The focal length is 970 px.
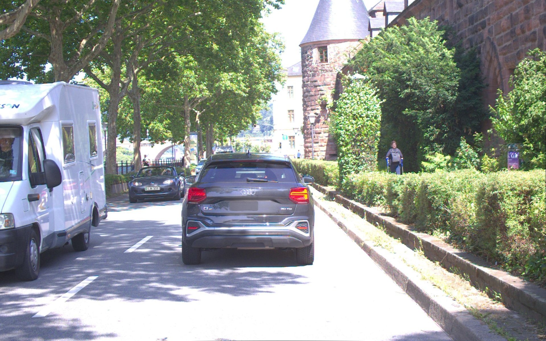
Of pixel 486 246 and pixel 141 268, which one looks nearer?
pixel 486 246

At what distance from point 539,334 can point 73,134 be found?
811 cm

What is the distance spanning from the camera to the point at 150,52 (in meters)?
67.5

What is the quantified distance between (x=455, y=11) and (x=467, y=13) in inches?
103

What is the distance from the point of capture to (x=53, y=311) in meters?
9.40

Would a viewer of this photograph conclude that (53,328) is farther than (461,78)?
No

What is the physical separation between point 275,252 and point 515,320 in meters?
4.94

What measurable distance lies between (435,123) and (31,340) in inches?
1161

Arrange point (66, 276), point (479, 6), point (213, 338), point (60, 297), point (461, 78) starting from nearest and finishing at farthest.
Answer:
point (213, 338), point (60, 297), point (66, 276), point (461, 78), point (479, 6)

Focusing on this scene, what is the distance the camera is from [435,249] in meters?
12.2

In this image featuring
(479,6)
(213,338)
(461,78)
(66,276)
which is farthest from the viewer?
(479,6)

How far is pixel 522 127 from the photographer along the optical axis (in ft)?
80.9

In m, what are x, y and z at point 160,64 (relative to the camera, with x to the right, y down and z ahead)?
(-8.21, -7.54, 72.37)

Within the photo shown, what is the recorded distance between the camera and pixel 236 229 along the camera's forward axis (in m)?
12.3

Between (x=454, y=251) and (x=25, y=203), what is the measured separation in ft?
16.9

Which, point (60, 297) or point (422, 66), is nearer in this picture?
point (60, 297)

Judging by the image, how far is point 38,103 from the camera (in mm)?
12837

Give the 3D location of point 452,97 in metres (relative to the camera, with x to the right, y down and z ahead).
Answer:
(6.58, -2.49, 35.28)

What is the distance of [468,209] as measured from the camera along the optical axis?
38.2ft

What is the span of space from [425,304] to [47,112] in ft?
18.8

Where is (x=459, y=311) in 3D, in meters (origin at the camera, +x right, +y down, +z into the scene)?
(1.63, 1.24, 8.41)

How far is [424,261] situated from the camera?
12.3 m

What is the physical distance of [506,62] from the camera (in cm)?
3412
